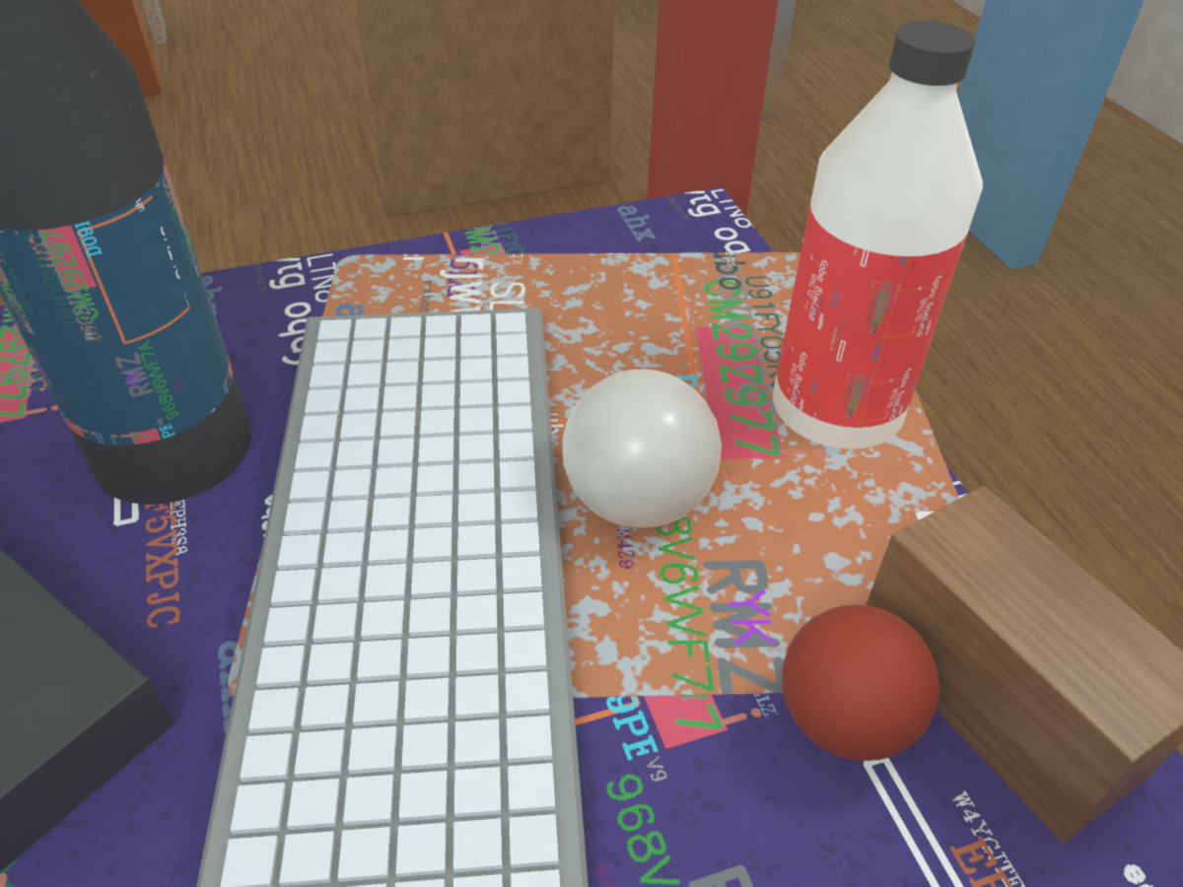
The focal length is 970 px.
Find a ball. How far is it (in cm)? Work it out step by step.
Pixel: (641, 448)
Endpoints: (563, 448), (721, 448)
Size in the image = 721 - 563 = 158 px
Real size ≈ 6.8 cm
Distance = focal length * real size / size in the image = 970 * 6.8 / 158 = 41.7 cm
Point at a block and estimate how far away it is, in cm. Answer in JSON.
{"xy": [1035, 659], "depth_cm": 33.2}
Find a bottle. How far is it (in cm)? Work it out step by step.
Pixel: (880, 247)
Endpoints: (813, 441), (949, 24)
Size in the image = sqrt((949 - 813)^2 + (441 - 24)^2) = 439 px
Real size ≈ 19.8 cm
Distance = focal length * real size / size in the image = 970 * 19.8 / 439 = 43.7 cm
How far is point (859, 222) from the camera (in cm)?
40.6
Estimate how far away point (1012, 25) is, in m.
2.019
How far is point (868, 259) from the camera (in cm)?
41.5
